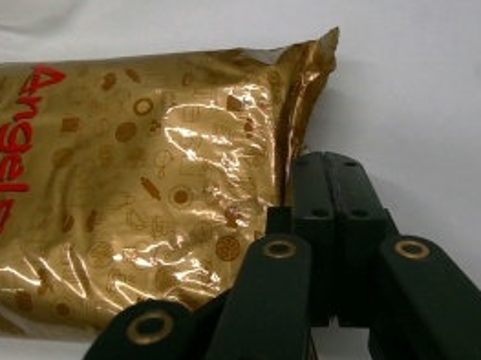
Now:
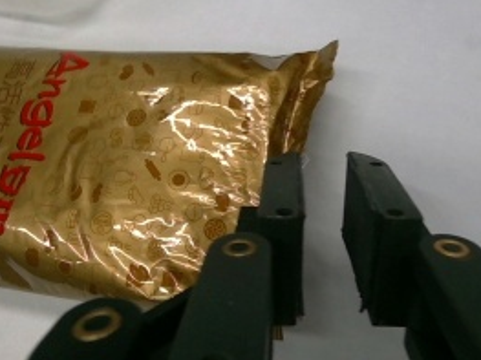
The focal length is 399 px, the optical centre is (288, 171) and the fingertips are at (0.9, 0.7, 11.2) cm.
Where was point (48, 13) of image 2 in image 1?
[15, 22]
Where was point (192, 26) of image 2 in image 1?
[175, 32]
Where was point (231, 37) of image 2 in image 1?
[220, 37]
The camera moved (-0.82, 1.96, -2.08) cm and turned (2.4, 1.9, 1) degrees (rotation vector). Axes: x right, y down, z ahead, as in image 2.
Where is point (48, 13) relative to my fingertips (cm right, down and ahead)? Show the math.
Same point in image 1: (15, 22)
Lens distortion: small
Corrected for the turn = (15, 22) rotated by (-2.4, -1.9, -1) degrees = (-3, 42)
Disparity in x = -3 - 48 = -51 px
Pixels from centre = -3 - 288 = -291 px
Depth = (focal length * move right - pixels from centre * move ahead) / disparity = (399 * (-0.82) - (-291) * (-2.08)) / (-51) = (-327.18 - 605.28) / (-51) = -932.46 / (-51) = 18.3 cm
Right of the camera = (x - centre x) * depth / focal length = (48 - 288) * 18.3 / 399 = -11.0 cm
Down from the camera = (y - centre y) * depth / focal length = (13 - 171) * 18.3 / 399 = -7.2 cm
From the fingertips = (right, down, depth) - fingertips = (-11.0, -7.2, 18.3) - (0.9, 0.7, 11.2) = (-11.9, -7.9, 7.1) cm
Would the fingertips close on that exact spot? no
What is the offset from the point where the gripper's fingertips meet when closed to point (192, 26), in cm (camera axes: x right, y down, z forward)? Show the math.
Same point in image 1: (175, 32)
Lens distortion: small
Corrected for the turn = (175, 32) rotated by (-2.4, -1.9, -1) degrees = (160, 51)
Disparity in x = 160 - 192 = -32 px
Pixels from centre = 160 - 288 = -128 px
Depth = (focal length * move right - pixels from centre * move ahead) / disparity = (399 * (-0.82) - (-128) * (-2.08)) / (-32) = (-327.18 - 266.24) / (-32) = -593.42 / (-32) = 18.5 cm
Right of the camera = (x - centre x) * depth / focal length = (192 - 288) * 18.5 / 399 = -4.5 cm
Down from the camera = (y - centre y) * depth / focal length = (26 - 171) * 18.5 / 399 = -6.7 cm
From the fingertips = (right, down, depth) - fingertips = (-4.5, -6.7, 18.5) - (0.9, 0.7, 11.2) = (-5.4, -7.4, 7.3) cm
Would the fingertips close on that exact spot? no
